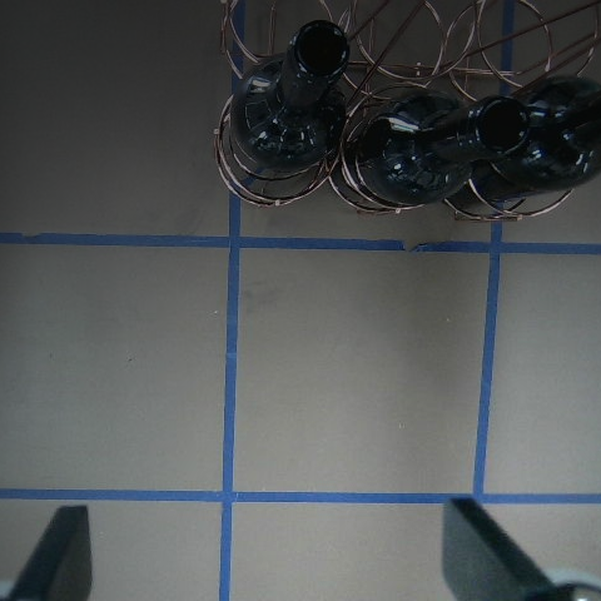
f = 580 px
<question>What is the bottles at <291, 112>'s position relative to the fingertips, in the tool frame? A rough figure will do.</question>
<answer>Right 3 cm / up 15 cm / forward 18 cm.</answer>
